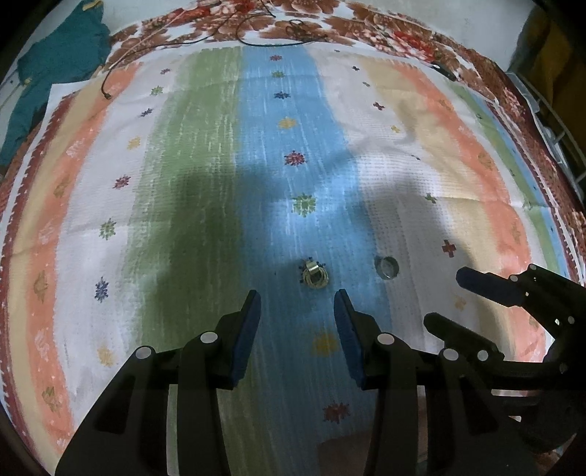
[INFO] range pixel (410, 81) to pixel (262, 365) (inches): 20.4
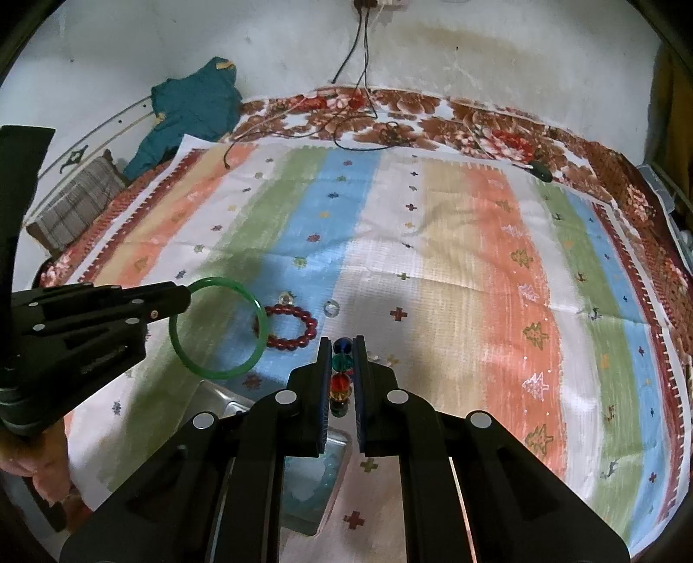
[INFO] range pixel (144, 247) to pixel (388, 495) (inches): 22.4
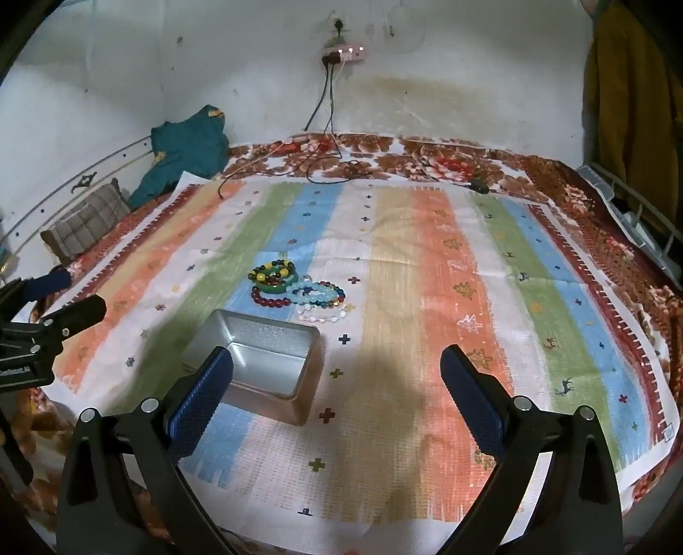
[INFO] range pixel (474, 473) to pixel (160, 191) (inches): 46.1
